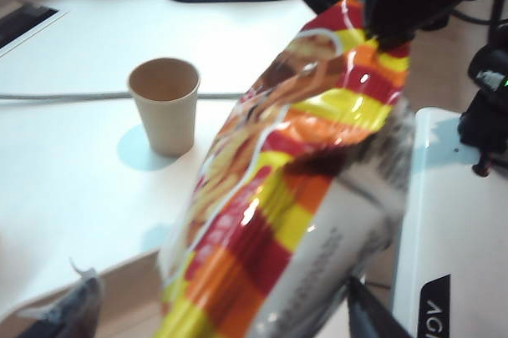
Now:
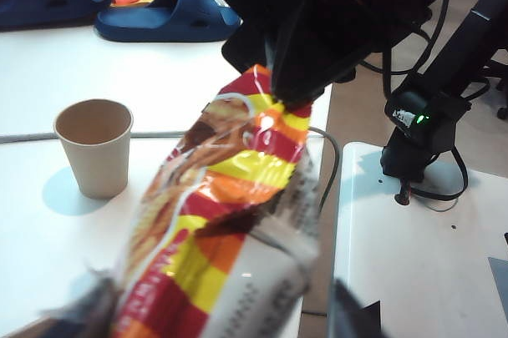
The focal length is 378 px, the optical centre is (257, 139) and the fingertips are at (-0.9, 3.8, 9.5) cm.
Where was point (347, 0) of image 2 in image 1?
out of view
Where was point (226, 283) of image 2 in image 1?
[312, 224]
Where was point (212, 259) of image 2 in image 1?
[298, 199]
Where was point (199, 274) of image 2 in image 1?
[284, 211]
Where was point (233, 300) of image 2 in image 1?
[318, 242]
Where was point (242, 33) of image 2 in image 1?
out of view
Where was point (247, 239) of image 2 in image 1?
[334, 182]
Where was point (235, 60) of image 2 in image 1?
[314, 1]
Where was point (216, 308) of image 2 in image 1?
[301, 248]
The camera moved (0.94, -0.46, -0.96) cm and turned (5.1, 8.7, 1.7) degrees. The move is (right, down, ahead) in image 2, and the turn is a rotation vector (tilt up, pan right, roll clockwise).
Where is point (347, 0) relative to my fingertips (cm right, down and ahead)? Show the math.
In image 1: out of view, so can't triangulate
Depth ≈ 19.3 cm
Right of the camera = (x - centre x) · depth / focal length = (347 - 257) · 19.3 / 378 = 4.6 cm
Down from the camera = (y - centre y) · depth / focal length = (0 - 139) · 19.3 / 378 = -7.1 cm
Offset = (right, down, depth) - fingertips = (4.6, -7.1, 19.3) - (-0.9, 3.8, 9.5) = (5.5, -10.9, 9.8) cm
Would closing now pinch that exact spot? no
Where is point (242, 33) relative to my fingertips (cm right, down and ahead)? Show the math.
In image 1: out of view, so can't triangulate
Depth ≈ 21.4 cm
Right of the camera = (x - centre x) · depth / focal length = (242 - 257) · 21.4 / 378 = -0.8 cm
Down from the camera = (y - centre y) · depth / focal length = (33 - 139) · 21.4 / 378 = -6.0 cm
Offset = (right, down, depth) - fingertips = (-0.8, -6.0, 21.4) - (-0.9, 3.8, 9.5) = (0.1, -9.8, 11.9) cm
Would closing now pinch that exact spot? no
